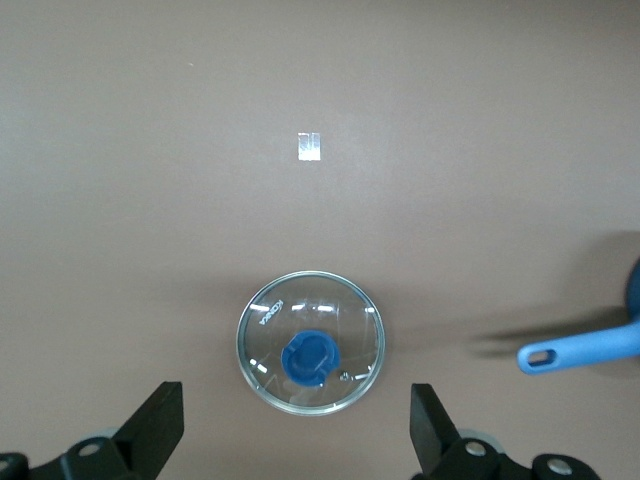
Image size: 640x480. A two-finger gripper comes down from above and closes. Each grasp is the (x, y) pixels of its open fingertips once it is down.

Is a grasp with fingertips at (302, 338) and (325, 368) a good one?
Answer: No

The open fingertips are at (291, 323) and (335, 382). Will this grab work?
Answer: Yes

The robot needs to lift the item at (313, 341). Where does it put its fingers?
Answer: [[274, 352], [349, 356]]

